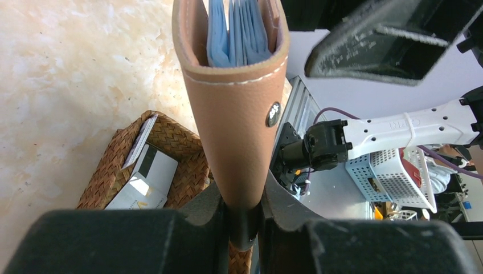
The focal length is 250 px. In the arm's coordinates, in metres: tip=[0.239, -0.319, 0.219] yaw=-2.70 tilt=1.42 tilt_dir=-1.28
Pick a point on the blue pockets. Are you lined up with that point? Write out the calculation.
Blue pockets: pixel (236, 31)
Where the gripper would land, going straight down: (117, 213)
Offset right in the image: about -0.070 m, ignoring height (the point only appears right of the landing spot because of the viewpoint)
Offset up in the image: about 0.003 m
Image right, in the arm's axes = (cos(yaw), sin(yaw)) = (cos(-2.70), sin(-2.70)) = (-0.904, -0.427)
Image up, in the arm's axes = (-sin(yaw), cos(yaw)) = (0.427, -0.904)
Move = offset right * image right + offset up * image up = -0.070 * (-0.904, -0.427) + 0.003 * (0.427, -0.904) = (0.065, 0.027) m
Goal = tip + move = (0.239, -0.319) + (0.065, 0.027) = (0.304, -0.292) m
Length of the move = sqrt(0.065^2 + 0.027^2) = 0.070 m
Lined up (within 0.02 m)? 0.070 >= 0.02, so no
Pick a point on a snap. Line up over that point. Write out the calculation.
Snap: pixel (274, 114)
Where the gripper would land, going straight down: (117, 213)
Offset right in the image: about -0.059 m, ignoring height (the point only appears right of the landing spot because of the viewpoint)
Offset up in the image: about -0.019 m, ignoring height (the point only appears above the landing spot because of the viewpoint)
Image right, in the arm's axes = (cos(yaw), sin(yaw)) = (cos(-2.70), sin(-2.70)) = (-0.904, -0.427)
Image up, in the arm's axes = (-sin(yaw), cos(yaw)) = (0.427, -0.904)
Move = offset right * image right + offset up * image up = -0.059 * (-0.904, -0.427) + (-0.019) * (0.427, -0.904) = (0.045, 0.042) m
Goal = tip + move = (0.239, -0.319) + (0.045, 0.042) = (0.284, -0.277) m
Length of the move = sqrt(0.045^2 + 0.042^2) = 0.062 m
Lined up to begin with (within 0.02 m)? 0.062 >= 0.02, so no
